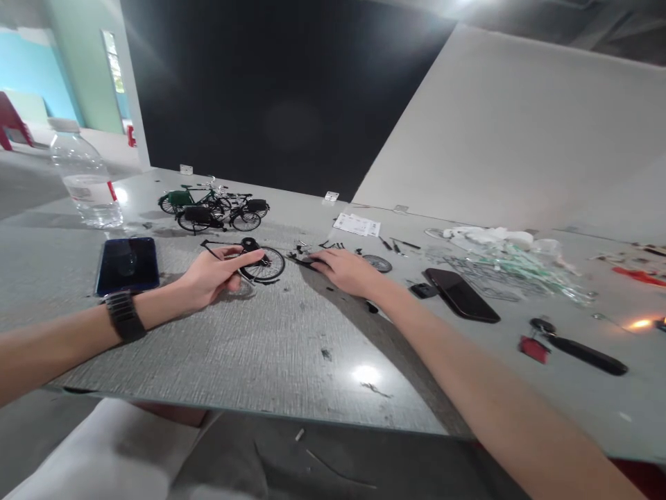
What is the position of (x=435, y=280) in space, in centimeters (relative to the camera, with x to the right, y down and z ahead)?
(20.0, 8.2, 52.6)

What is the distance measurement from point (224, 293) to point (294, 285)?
0.388 feet

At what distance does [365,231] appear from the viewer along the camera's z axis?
2.197 feet

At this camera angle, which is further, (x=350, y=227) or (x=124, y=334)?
(x=350, y=227)

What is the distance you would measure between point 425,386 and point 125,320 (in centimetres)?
35.3

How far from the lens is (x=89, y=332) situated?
14.6cm

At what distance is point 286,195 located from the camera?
78.4cm

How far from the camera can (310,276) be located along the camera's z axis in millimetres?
404

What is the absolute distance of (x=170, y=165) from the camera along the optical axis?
0.660 meters

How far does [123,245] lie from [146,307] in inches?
13.29

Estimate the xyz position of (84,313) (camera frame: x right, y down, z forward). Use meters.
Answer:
(-0.227, 0.079, 0.147)

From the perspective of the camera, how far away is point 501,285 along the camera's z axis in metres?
0.615

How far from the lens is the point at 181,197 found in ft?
1.284

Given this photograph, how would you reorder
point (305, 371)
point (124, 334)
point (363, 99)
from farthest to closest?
point (363, 99), point (305, 371), point (124, 334)

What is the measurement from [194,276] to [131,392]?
5.96 inches

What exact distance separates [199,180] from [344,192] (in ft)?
1.829

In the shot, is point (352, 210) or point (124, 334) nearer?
point (124, 334)

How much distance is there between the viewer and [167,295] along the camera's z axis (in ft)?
0.657

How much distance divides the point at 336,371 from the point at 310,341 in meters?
0.048

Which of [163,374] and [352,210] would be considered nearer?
[163,374]

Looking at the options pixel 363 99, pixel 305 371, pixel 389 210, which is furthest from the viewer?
pixel 389 210

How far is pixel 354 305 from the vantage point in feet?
1.229

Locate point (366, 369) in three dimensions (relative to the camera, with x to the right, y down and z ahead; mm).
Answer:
(36, 190, 285)
